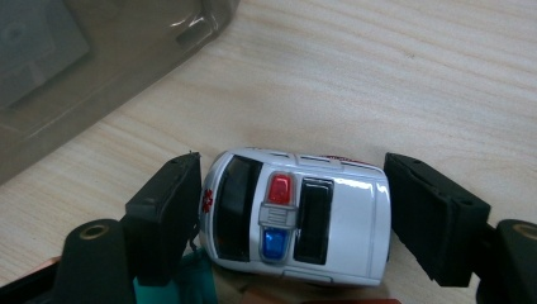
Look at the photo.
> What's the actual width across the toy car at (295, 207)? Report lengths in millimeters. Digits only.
31
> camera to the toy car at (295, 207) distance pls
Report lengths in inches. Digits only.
2.6
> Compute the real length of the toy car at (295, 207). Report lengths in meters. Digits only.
0.050
